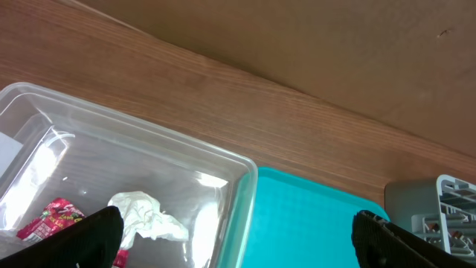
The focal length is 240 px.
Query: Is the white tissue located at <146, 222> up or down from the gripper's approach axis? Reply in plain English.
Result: Go down.
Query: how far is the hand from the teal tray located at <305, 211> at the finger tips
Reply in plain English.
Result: Close to 14.4 inches.
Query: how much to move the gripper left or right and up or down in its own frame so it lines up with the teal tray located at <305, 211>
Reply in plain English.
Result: You'd move 4.6 inches to the right and 9.4 inches down.
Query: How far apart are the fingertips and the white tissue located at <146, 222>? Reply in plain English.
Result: approx 10.3 inches
